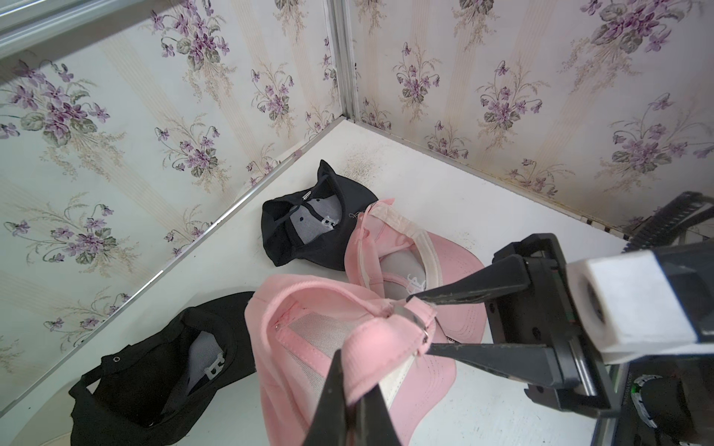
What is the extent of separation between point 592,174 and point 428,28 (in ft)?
1.416

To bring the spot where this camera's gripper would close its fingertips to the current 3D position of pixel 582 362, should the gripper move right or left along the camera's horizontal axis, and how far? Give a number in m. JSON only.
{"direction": "right", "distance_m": 0.134}

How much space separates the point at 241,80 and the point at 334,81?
281 mm

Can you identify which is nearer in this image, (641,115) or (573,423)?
(573,423)

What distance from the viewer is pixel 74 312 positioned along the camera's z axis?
1.520ft

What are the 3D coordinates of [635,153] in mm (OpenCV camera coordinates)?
(495, -109, 437)

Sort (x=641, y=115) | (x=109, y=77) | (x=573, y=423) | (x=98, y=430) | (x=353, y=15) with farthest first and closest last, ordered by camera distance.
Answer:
(x=353, y=15)
(x=641, y=115)
(x=109, y=77)
(x=573, y=423)
(x=98, y=430)

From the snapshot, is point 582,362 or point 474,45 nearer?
point 582,362

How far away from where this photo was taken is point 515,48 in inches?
17.73

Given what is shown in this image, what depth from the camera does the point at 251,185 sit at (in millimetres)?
663

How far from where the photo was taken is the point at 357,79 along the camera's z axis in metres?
0.723

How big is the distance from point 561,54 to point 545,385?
19.87 inches

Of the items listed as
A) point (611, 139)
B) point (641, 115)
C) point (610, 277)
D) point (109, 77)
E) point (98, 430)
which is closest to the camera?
point (610, 277)

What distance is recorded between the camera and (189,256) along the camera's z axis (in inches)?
21.59

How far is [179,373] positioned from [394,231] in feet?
1.401

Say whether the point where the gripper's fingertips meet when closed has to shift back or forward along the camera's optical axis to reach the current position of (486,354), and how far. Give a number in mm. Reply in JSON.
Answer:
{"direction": "forward", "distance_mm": 58}

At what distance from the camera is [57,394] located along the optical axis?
1.384 feet

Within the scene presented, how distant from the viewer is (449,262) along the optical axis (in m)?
0.445

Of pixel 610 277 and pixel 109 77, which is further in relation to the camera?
pixel 109 77

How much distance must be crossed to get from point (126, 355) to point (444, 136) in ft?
2.524

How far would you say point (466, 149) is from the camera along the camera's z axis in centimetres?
64.3

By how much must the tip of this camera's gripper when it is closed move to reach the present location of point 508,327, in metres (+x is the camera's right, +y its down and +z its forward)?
(0.118, 0.026, 0.094)

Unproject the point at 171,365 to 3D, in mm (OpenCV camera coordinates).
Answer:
(-286, 216, 396)

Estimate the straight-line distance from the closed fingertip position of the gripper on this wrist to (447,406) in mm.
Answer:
353

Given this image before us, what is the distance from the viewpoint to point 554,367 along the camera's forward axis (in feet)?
0.470

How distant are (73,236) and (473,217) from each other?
28.71 inches

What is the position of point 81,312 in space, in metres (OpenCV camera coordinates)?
(-0.514, 0.165, 0.473)
